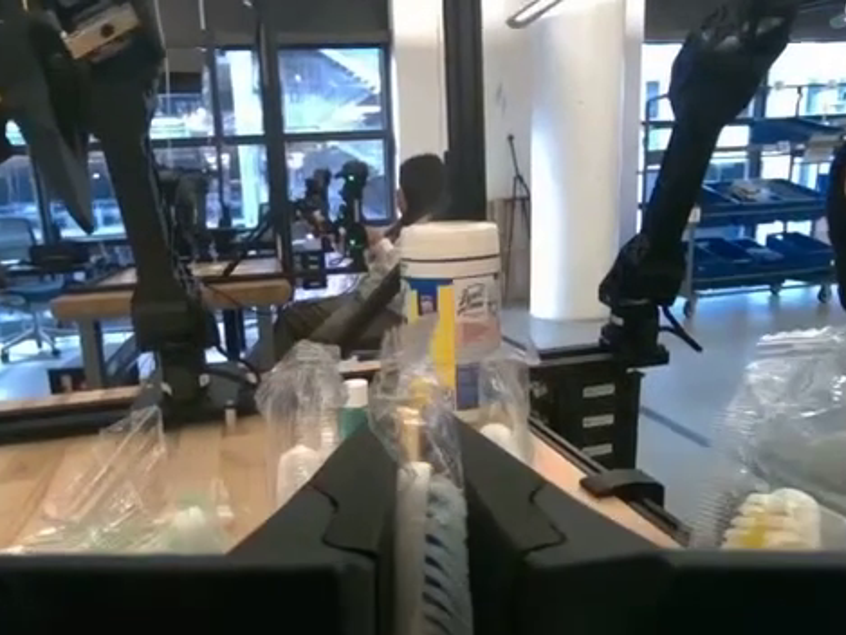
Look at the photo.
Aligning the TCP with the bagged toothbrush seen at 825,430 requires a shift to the right.
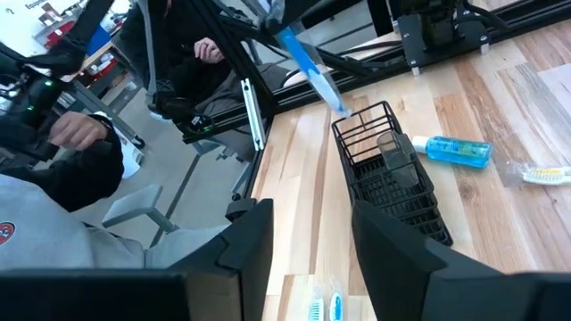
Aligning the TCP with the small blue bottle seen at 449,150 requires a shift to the right.
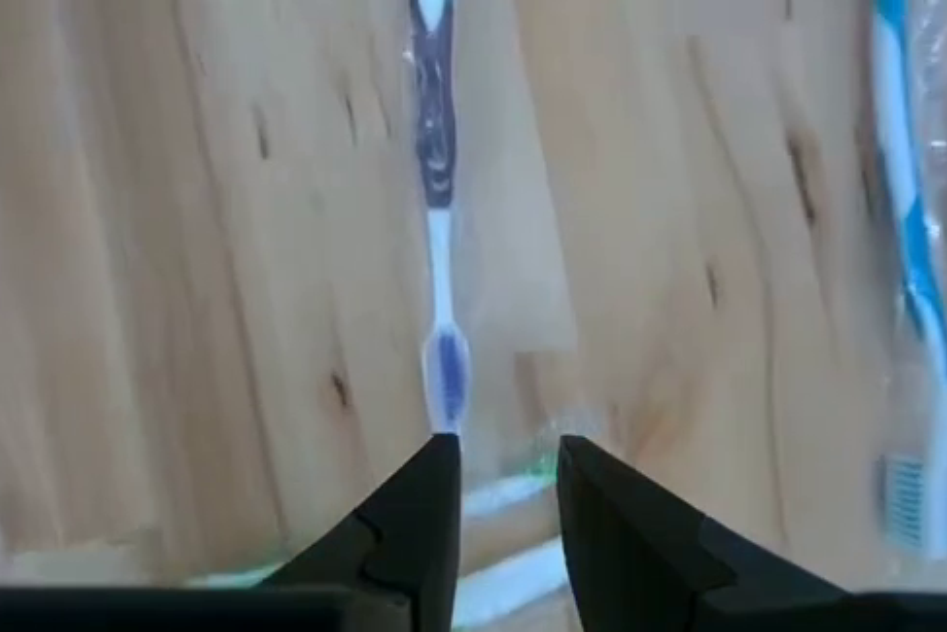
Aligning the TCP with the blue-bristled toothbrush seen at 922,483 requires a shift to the right.
